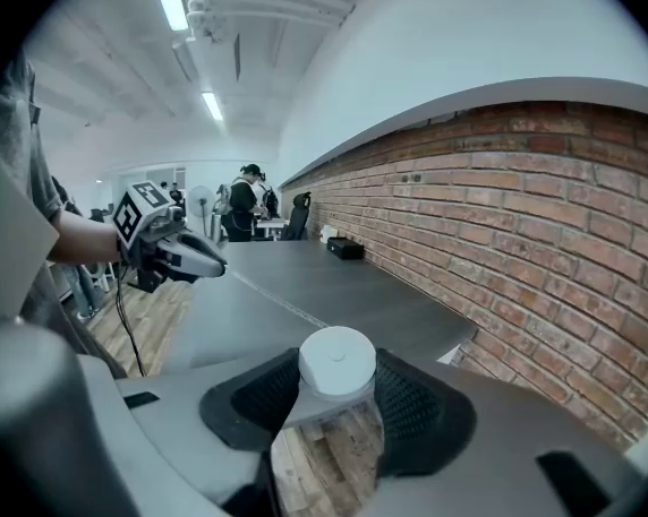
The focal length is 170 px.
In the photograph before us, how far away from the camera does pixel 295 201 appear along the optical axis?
183.6cm

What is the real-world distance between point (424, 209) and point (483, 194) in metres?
0.236

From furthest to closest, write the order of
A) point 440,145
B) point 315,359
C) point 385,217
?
point 385,217, point 440,145, point 315,359

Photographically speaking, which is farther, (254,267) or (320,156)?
(320,156)

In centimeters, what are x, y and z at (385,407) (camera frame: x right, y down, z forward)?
(3.1, 7.8, 6.8)

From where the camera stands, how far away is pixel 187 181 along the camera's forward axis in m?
3.616

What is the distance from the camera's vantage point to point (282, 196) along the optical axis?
4126 mm

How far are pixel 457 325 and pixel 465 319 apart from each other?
0.059 meters

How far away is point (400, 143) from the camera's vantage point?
0.678 meters

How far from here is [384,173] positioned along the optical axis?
0.805 m

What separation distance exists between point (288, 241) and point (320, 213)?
59.3 centimetres

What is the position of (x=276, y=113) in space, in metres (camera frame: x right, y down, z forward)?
(-1.145, -3.356, 3.275)

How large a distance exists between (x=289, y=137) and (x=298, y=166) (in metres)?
1.174

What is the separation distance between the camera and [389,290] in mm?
627

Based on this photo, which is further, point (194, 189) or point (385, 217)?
point (194, 189)

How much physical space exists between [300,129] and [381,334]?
2421 millimetres

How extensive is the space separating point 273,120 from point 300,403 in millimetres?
5135

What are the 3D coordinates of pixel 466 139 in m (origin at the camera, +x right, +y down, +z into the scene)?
(0.465, -0.407, 0.397)

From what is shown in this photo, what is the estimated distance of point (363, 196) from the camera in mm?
1001

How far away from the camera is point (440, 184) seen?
0.523 meters

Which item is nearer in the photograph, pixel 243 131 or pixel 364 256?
pixel 364 256

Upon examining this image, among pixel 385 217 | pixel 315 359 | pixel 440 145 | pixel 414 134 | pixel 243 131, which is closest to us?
pixel 315 359

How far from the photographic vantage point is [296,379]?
0.303 ft
